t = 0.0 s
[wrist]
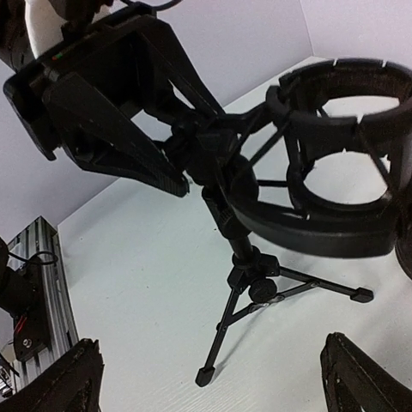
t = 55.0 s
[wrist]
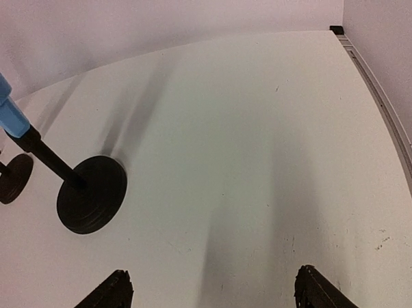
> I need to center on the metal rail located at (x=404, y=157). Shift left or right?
right
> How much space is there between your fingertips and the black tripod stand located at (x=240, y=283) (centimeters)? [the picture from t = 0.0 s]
13.4 cm
